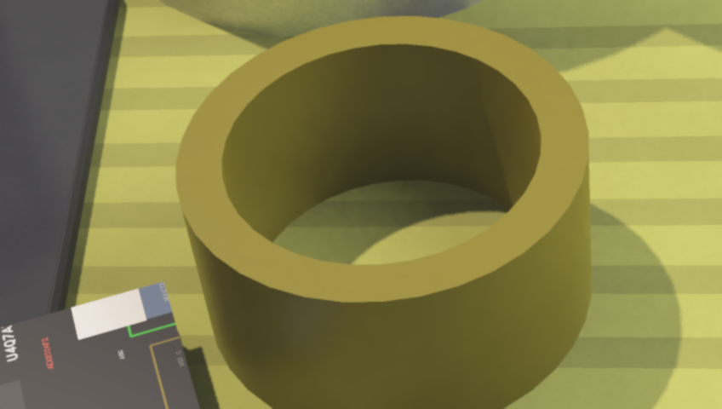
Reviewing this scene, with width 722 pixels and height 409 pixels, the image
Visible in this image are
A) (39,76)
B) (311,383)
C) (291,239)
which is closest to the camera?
(311,383)

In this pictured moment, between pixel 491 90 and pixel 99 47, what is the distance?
13.8 cm

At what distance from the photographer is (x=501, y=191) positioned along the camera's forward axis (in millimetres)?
456

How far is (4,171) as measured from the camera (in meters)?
0.48

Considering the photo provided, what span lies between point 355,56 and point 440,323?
0.09m

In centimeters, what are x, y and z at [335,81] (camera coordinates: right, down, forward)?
(-0.6, -3.1, 44.2)

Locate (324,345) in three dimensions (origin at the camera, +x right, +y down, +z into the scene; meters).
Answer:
(-0.008, 0.032, 0.388)

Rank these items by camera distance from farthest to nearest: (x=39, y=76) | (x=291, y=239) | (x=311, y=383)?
(x=39, y=76), (x=291, y=239), (x=311, y=383)

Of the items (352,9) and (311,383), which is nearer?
(311,383)

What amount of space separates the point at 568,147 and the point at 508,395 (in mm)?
60

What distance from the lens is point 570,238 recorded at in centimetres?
39.6

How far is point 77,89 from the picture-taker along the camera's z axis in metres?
0.50

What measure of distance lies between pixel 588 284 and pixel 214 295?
9.2 centimetres

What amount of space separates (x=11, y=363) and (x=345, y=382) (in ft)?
0.27

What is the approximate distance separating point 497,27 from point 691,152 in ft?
0.25

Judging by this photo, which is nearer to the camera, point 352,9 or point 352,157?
point 352,157

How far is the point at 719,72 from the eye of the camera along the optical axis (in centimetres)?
48.7

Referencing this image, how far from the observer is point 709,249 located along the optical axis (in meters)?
0.44

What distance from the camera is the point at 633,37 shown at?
0.50 m

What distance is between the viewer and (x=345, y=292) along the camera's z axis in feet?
1.24

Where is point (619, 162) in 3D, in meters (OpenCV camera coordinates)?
(0.070, -0.011, 0.466)

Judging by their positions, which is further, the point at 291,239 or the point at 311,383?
the point at 291,239

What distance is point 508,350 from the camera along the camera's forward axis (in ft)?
1.31
